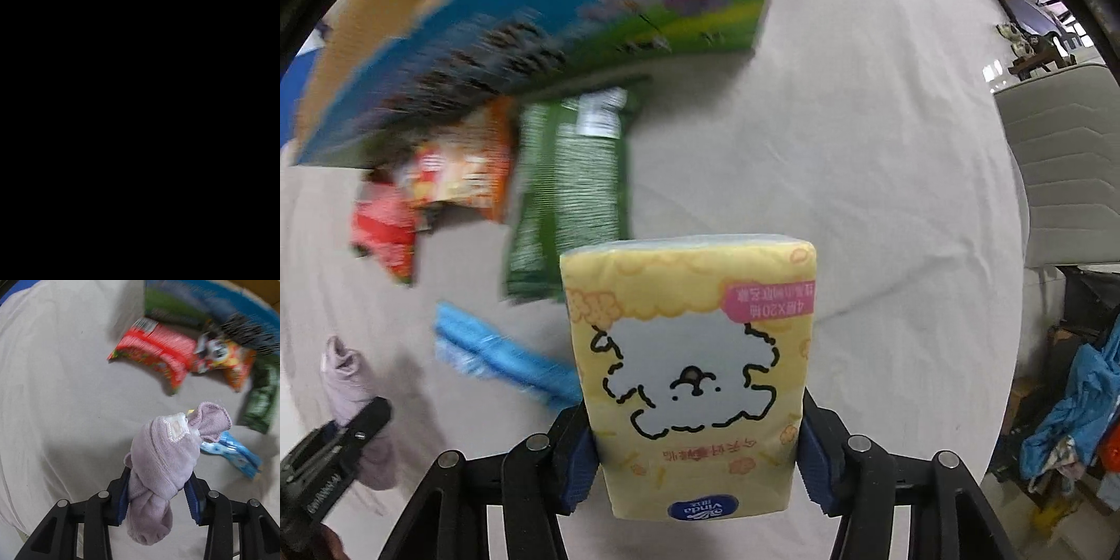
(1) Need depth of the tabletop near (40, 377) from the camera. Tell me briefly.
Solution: It's about 188 mm away.
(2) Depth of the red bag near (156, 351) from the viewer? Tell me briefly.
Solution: 168 mm or so.
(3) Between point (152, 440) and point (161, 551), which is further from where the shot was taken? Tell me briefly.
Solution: My answer is point (161, 551).
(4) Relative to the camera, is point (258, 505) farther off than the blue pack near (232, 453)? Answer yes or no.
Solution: No.
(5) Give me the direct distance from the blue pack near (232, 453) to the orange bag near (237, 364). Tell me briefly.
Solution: I'd say 138 mm.
